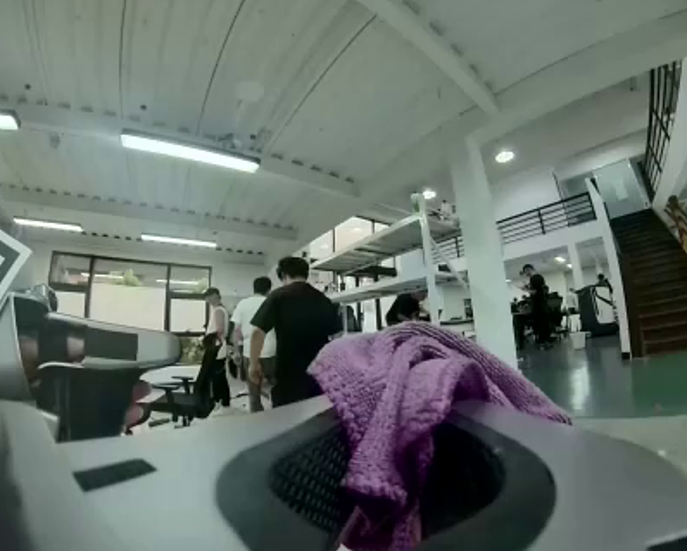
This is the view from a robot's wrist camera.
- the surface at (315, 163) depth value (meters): 2.78
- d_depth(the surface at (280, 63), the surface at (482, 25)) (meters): 0.45
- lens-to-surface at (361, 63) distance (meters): 1.52
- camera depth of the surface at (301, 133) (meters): 2.31
